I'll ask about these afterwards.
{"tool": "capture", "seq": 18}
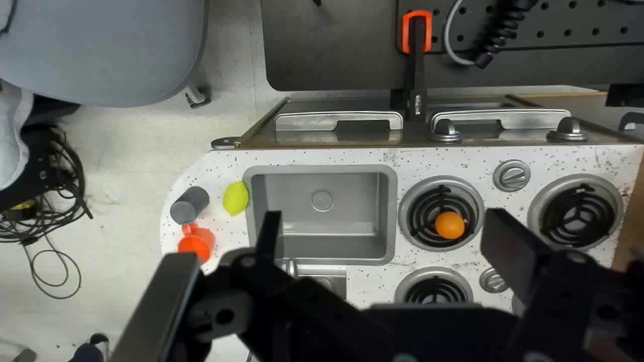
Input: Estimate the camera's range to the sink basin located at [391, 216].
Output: 61 cm
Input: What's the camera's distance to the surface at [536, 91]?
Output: 99 cm
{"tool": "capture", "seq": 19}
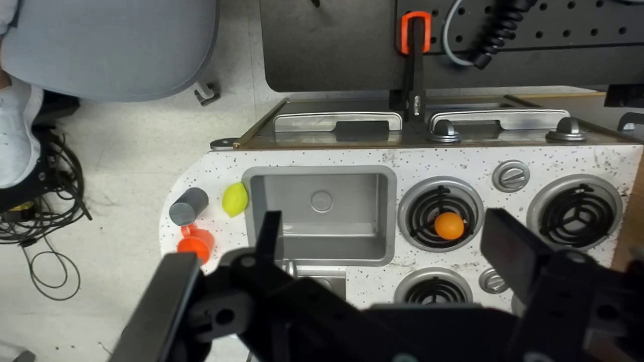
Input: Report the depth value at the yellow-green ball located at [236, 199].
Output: 58 cm
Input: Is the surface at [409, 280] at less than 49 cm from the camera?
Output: No
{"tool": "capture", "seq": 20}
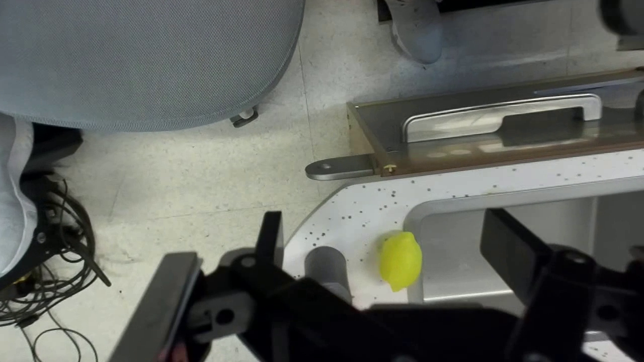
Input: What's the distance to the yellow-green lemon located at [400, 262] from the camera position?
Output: 33 cm
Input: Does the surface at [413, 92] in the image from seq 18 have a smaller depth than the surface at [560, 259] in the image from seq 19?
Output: No
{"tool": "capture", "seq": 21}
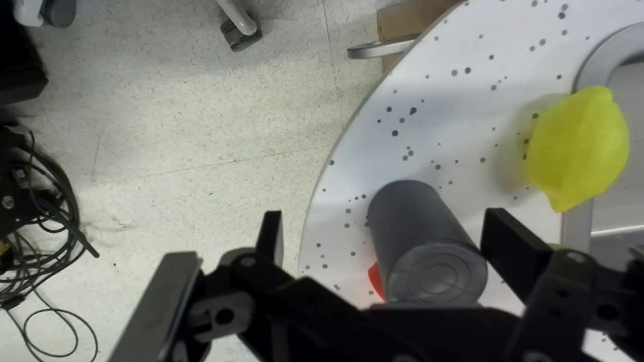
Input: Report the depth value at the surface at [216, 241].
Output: 88 cm
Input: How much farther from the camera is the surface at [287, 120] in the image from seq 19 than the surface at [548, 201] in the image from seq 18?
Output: 13 cm
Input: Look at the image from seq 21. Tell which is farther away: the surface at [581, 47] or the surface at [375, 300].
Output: The surface at [375, 300]
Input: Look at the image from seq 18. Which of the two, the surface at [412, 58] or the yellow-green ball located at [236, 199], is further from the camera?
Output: The yellow-green ball located at [236, 199]
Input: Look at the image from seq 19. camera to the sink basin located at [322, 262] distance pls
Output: 65 cm
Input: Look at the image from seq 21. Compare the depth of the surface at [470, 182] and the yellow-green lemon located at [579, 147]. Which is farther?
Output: The surface at [470, 182]
